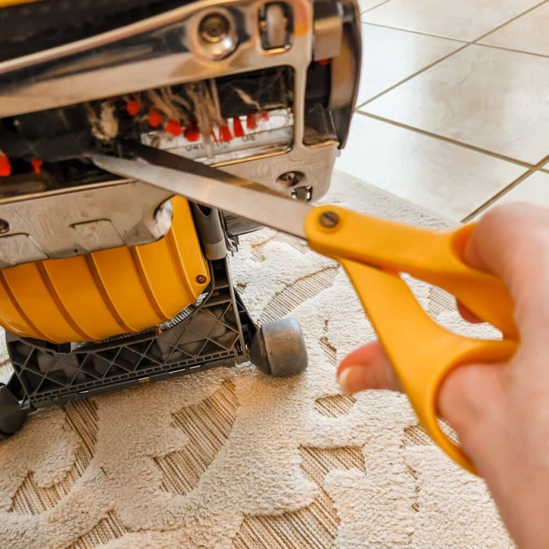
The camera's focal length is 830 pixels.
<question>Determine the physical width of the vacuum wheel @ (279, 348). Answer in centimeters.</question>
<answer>3.5 centimeters.</answer>
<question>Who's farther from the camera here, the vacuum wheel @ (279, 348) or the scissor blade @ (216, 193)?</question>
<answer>The vacuum wheel.</answer>
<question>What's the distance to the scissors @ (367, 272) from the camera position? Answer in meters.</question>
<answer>0.338 meters.</answer>
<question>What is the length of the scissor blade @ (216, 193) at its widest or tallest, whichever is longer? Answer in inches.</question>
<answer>3.8 inches.</answer>
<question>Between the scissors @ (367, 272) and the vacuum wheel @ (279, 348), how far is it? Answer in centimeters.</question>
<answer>20.2 centimeters.</answer>
